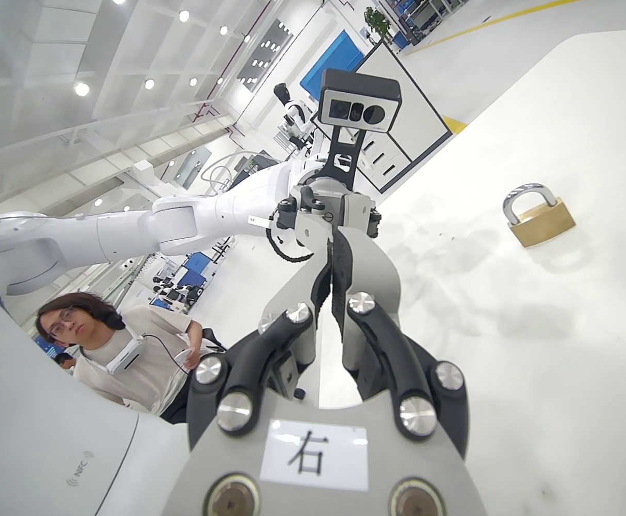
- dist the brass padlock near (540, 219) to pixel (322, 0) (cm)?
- 661.9 centimeters
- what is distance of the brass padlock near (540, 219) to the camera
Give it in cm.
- 19.7 centimeters
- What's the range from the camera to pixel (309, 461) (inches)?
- 2.1 inches
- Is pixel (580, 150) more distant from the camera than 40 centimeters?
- no
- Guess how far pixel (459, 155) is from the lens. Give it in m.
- 0.389 meters
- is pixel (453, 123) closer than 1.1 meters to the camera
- no
